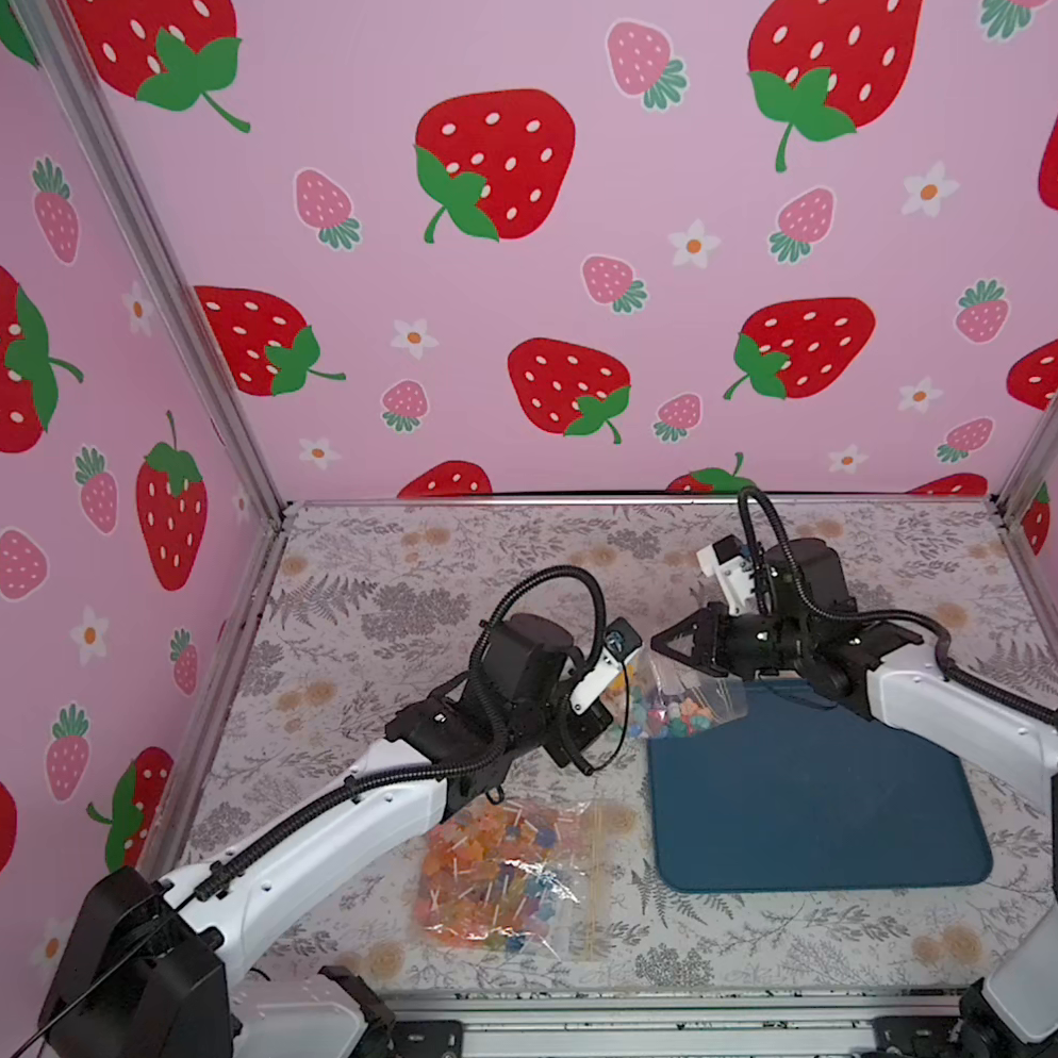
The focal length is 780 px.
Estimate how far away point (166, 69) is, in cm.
80.2
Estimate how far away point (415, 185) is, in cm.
89.8
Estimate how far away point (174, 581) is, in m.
1.001
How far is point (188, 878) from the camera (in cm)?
44.5
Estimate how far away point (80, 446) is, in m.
0.827
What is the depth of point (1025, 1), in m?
0.762
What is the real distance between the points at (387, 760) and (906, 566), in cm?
88.0
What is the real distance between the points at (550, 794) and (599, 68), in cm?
80.4
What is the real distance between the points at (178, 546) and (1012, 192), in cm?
111.4
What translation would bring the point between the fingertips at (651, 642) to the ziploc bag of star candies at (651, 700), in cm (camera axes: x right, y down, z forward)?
0.5, 7.7, 7.9
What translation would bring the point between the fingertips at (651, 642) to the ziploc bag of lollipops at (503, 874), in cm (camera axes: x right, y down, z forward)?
-16.3, 25.7, 0.5
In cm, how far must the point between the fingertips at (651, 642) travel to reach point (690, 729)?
12.5
